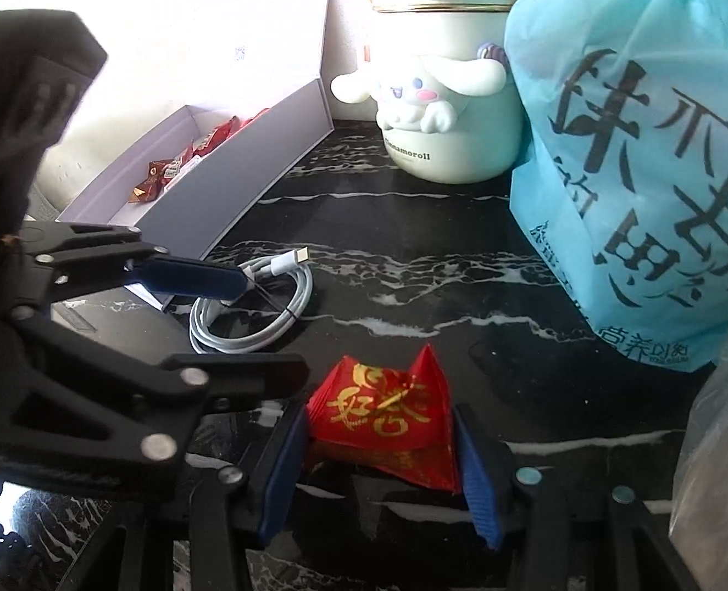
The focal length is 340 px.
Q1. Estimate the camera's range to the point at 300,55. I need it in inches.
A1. 9.9 in.

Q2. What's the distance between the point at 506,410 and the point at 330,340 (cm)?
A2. 8.7 cm.

